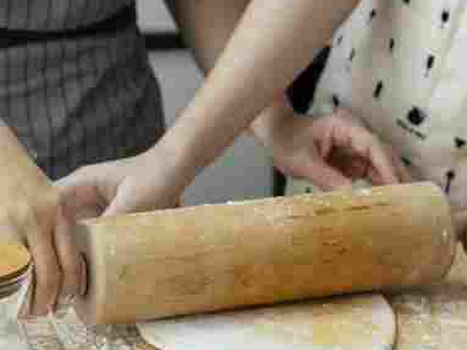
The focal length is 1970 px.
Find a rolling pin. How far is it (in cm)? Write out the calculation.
Position in the image: (264, 250)
Edge pixels: (90, 272), (452, 228)
Apparent span = √((452 − 90)² + (272 − 228)²) = 365 px
Physical span ≈ 28.8 cm
Depth = focal length × physical span / apparent span = 1970 × 28.8 / 365 = 155.4 cm
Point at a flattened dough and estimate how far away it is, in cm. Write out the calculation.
Position in the image: (284, 337)
Edge pixels: (148, 341), (394, 332)
Apparent span = √((394 − 148)² + (341 − 332)²) = 246 px
Physical span ≈ 19.0 cm
Depth = focal length × physical span / apparent span = 1970 × 19.0 / 246 = 152.2 cm
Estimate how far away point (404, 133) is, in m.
1.916
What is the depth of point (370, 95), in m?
1.940
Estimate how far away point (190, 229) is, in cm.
153.9
